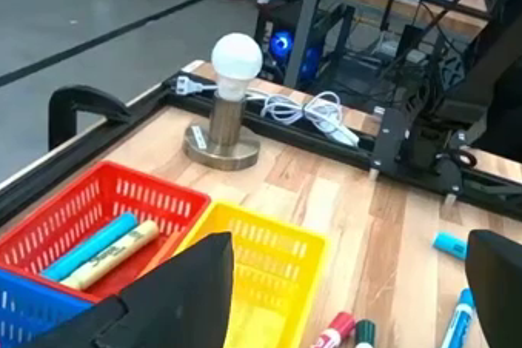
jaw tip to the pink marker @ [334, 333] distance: 328 mm.
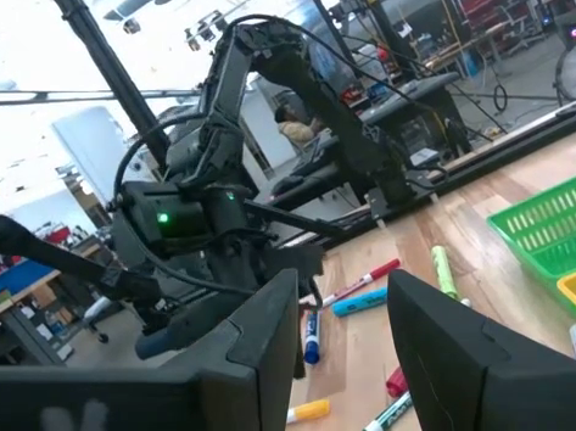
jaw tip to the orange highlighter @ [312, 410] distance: 317 mm.
